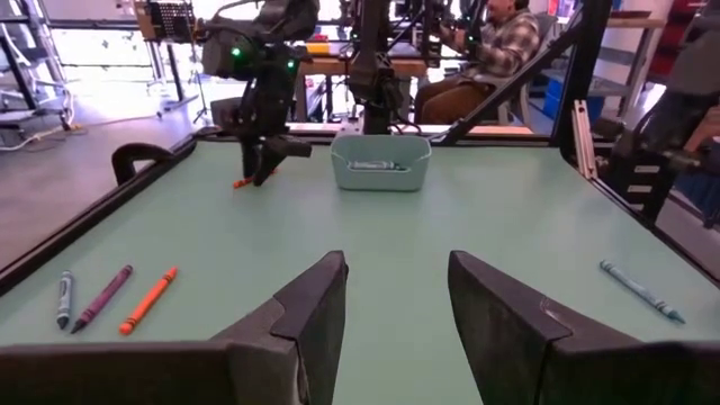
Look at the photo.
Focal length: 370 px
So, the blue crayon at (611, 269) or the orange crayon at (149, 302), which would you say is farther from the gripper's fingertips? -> blue crayon
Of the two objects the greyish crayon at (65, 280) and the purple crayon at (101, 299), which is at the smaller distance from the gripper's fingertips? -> purple crayon
